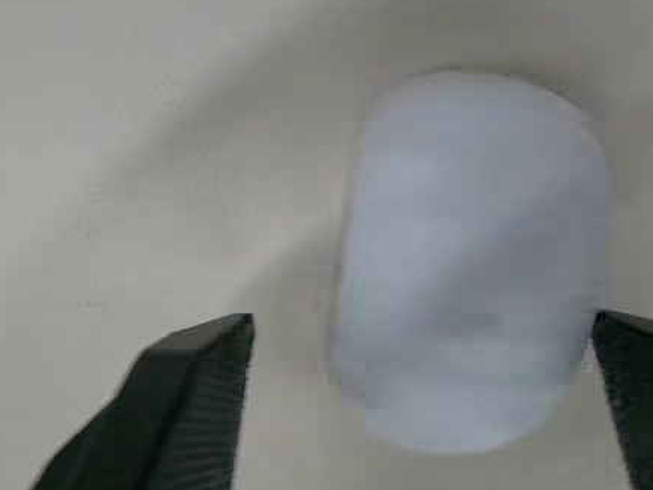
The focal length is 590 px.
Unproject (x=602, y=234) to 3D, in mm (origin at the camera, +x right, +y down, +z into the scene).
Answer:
(43, -2, 89)

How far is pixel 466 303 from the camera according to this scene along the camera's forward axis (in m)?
0.087

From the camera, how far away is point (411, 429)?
89mm

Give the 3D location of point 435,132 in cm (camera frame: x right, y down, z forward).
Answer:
(1.6, -1.6, 8.4)

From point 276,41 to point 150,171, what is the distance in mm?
32

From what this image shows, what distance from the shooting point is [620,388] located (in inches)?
3.21

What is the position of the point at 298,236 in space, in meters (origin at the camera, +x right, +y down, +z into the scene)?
(-0.005, -0.002, 0.108)

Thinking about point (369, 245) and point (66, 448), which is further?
point (369, 245)

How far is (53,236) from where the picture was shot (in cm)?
11.1

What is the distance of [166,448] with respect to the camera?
0.207ft

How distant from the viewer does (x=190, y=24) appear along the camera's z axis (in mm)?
102

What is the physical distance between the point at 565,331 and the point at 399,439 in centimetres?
3.1

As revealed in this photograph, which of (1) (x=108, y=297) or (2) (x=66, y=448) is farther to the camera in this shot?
(1) (x=108, y=297)

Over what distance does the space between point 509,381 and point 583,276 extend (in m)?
0.019

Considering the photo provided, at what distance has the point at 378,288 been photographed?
0.091 meters

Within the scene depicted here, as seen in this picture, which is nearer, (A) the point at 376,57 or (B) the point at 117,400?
(B) the point at 117,400

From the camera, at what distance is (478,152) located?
8.2 cm

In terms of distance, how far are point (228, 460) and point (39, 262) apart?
0.056m

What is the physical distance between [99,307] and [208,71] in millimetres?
48

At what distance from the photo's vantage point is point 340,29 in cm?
10.0
